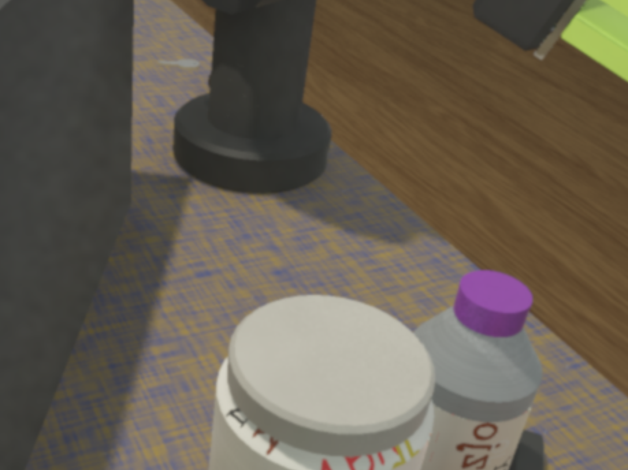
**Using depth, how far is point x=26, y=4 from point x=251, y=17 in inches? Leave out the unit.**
11.7

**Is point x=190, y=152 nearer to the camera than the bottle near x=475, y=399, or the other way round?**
bottle near x=475, y=399

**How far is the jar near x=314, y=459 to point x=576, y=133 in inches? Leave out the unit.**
104.7

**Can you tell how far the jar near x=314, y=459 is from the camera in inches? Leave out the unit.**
11.3

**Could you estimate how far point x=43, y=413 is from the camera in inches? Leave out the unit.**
16.1

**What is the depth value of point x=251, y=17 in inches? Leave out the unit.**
23.3

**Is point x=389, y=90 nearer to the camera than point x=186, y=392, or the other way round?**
point x=186, y=392

